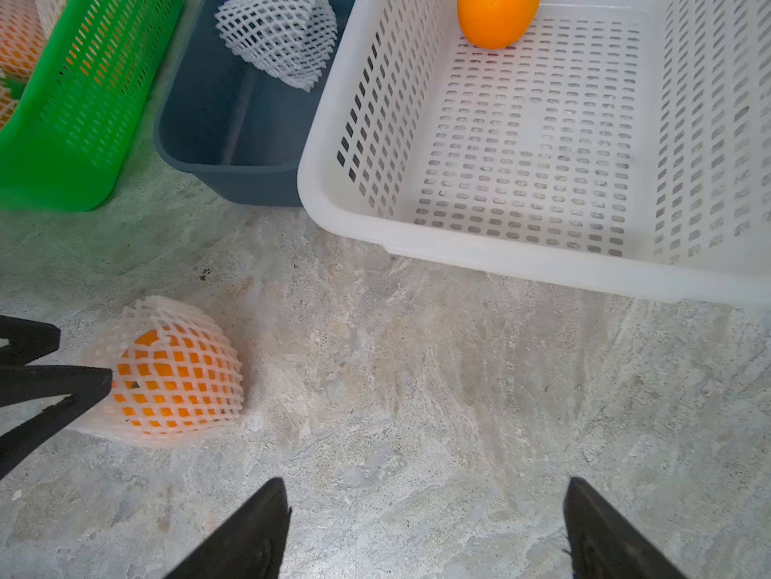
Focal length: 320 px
Question: How far must the arm move sideways so the gripper is aligned with the orange seen at (495, 22)? Reply in plain English.
Answer: Measured sideways from the fingers, the position of the orange seen at (495, 22) is 63 mm to the right.

Question: Before grasping the white basket seen at (617, 155), what lateral and vertical alignment move is needed? Reply in plain English.
Answer: To line the gripper up with the white basket seen at (617, 155), it should move 165 mm to the right and 71 mm up.

Question: Which direction, up or down in its own view, must the hand go to point right at the orange seen at (495, 22)? Reply in plain English.
Answer: Per the wrist feed, pointing the jaws at the orange seen at (495, 22) needs a move up.

Question: I want to know how far the orange seen at (495, 22) is from the camera. Reply in plain English.
Answer: The estimated depth of the orange seen at (495, 22) from the camera is 293 mm.

Question: Along the approach vector, what's the offset from the TCP to the white basket seen at (617, 155)? Reply in plain English.
Answer: The approach-axis offset between the TCP and the white basket seen at (617, 155) is 240 mm.

